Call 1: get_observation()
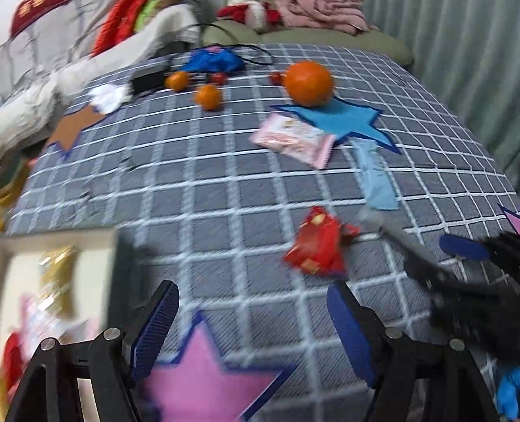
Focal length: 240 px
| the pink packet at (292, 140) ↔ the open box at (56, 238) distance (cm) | 25.1 |
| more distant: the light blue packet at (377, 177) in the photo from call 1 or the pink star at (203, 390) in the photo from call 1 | light blue packet |
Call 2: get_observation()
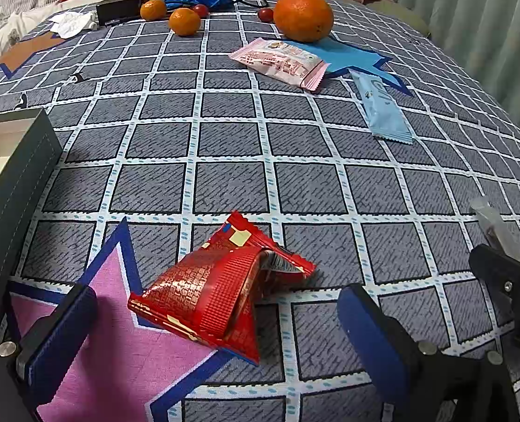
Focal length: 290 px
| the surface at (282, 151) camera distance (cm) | 16.5 |
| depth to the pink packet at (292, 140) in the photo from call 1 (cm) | 24.3 |
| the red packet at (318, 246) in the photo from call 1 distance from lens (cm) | 16.6 |
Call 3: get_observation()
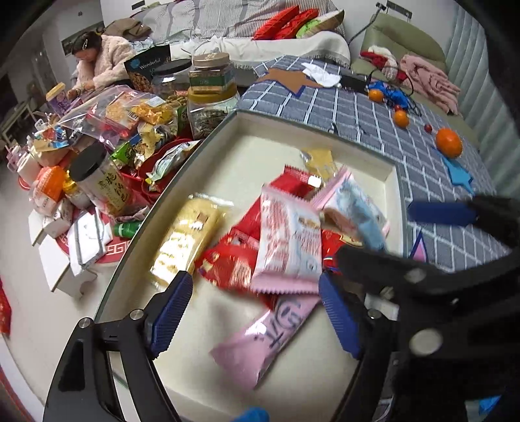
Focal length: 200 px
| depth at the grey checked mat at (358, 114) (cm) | 29.2 |
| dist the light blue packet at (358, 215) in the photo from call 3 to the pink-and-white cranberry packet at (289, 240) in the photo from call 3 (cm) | 5.3 |
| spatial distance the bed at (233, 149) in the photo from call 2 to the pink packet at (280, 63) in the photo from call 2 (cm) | 10.4 |
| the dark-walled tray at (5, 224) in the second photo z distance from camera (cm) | 9.3 |
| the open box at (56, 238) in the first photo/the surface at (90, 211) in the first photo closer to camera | open box at (56, 238) in the first photo |
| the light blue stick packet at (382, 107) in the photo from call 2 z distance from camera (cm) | 19.4 |
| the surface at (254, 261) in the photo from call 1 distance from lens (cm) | 18.3 |
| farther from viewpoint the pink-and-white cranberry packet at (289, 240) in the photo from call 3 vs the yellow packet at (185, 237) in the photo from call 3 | yellow packet |
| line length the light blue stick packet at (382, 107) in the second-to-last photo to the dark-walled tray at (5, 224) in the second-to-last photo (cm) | 24.8 |
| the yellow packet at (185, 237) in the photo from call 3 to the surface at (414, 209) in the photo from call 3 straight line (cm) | 17.7 |
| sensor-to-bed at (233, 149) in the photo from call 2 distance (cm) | 16.2 |
